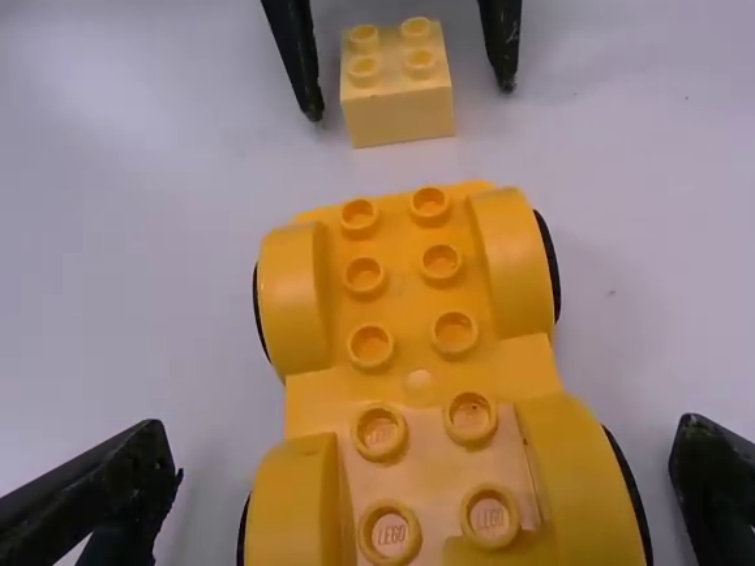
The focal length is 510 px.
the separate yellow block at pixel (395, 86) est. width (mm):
31
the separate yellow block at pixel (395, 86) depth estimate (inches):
5.7
